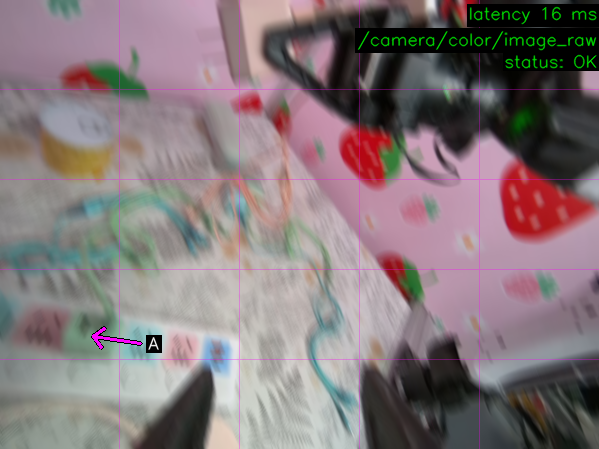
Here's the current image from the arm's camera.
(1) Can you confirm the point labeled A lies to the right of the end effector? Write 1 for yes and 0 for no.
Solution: 0
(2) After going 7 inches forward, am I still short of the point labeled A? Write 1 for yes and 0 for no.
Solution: 0
